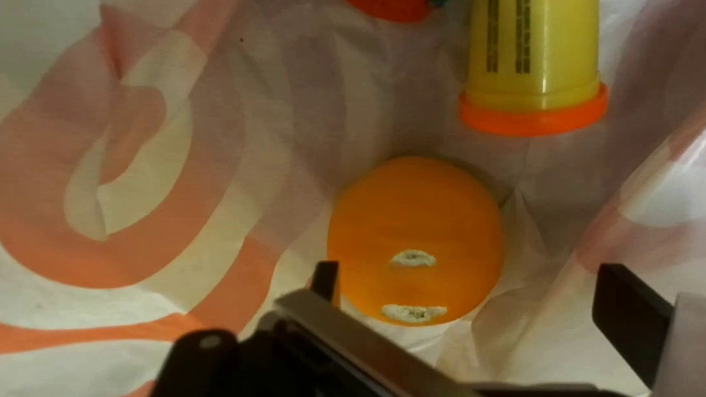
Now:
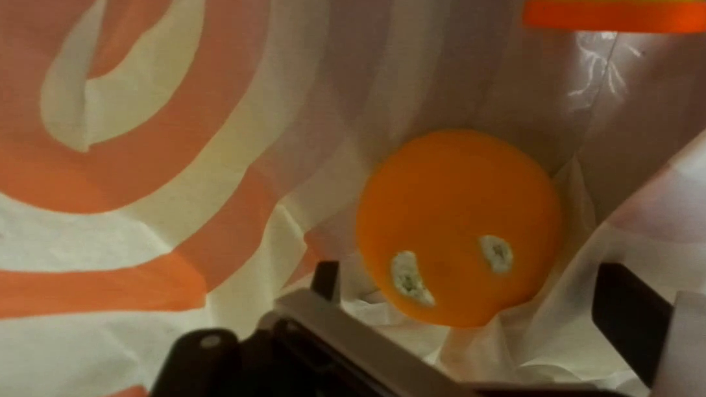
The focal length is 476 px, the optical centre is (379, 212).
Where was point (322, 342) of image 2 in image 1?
on the gripper
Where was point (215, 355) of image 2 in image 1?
on the gripper
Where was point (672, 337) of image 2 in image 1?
on the gripper
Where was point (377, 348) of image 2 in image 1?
on the gripper
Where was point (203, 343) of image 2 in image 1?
on the gripper
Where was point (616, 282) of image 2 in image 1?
on the gripper
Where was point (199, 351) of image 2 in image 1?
on the gripper
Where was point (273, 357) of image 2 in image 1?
on the gripper
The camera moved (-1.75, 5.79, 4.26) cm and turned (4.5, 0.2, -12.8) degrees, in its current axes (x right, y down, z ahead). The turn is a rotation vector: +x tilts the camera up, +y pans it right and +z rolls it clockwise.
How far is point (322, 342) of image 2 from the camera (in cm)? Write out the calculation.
Match in image 1: it moves with the camera, so can't triangulate
Depth by eye ~ 10.3 cm
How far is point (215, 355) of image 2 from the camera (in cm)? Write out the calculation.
Match in image 1: it moves with the camera, so can't triangulate
Depth by eye ~ 9.9 cm
